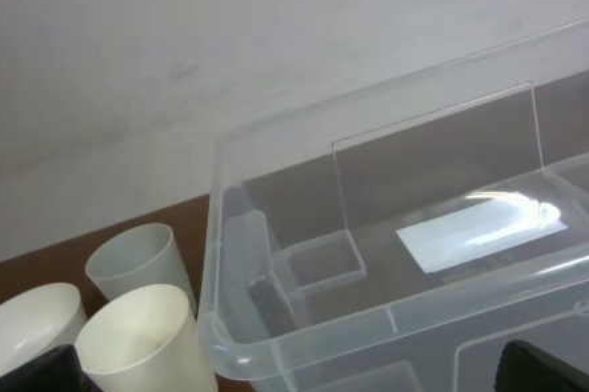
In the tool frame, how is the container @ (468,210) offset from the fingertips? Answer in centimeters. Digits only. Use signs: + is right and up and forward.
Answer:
[16.3, -10.6, 29.9]
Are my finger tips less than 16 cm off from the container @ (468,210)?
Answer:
No
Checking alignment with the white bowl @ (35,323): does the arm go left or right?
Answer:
left
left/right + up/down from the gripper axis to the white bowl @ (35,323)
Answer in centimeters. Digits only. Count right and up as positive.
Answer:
[-25.5, -21.0]
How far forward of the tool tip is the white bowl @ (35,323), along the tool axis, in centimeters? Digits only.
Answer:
25.8
